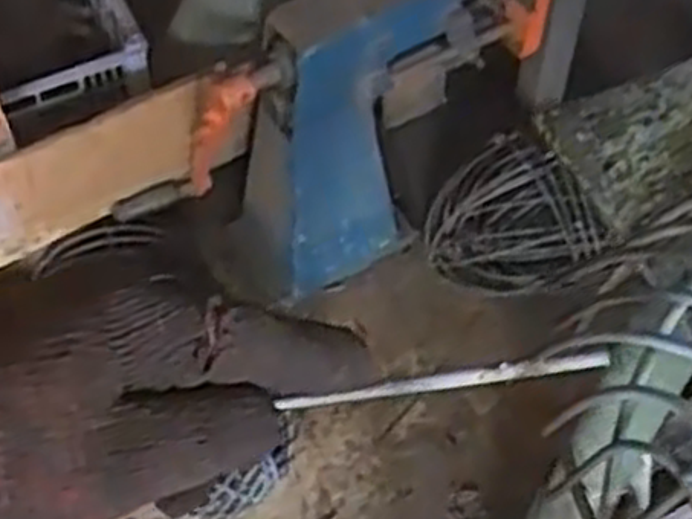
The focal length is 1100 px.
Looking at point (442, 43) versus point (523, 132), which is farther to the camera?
point (523, 132)

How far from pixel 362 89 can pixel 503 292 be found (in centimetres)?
37.0

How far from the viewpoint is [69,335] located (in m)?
0.312

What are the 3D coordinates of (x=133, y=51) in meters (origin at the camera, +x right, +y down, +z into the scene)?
(-0.283, -0.278, 1.448)

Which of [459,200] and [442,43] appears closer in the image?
[442,43]

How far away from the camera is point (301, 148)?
134.0 cm

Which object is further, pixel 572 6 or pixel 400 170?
pixel 400 170

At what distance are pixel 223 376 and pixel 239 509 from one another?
1039 mm

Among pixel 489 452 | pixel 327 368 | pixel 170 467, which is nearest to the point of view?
pixel 170 467

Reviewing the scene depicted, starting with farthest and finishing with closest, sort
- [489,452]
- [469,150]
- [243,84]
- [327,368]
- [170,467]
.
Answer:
1. [469,150]
2. [489,452]
3. [243,84]
4. [327,368]
5. [170,467]

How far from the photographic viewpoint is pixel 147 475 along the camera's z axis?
317 mm

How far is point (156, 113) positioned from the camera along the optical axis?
1.433m

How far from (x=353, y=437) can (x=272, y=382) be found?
109.1cm

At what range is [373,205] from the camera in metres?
1.459

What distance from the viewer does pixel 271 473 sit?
1.339m

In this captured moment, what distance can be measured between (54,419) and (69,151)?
115.5cm

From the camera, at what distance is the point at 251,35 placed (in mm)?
1442

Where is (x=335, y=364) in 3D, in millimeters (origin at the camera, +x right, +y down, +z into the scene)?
(-4, 34, 358)

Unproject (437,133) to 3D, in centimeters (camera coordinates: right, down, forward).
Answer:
(13.9, -19.2, 167.1)

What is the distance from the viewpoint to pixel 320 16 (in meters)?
1.303

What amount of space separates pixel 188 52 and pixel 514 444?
0.679 meters

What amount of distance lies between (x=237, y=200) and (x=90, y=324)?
1.242m

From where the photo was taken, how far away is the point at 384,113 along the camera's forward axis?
5.553 ft
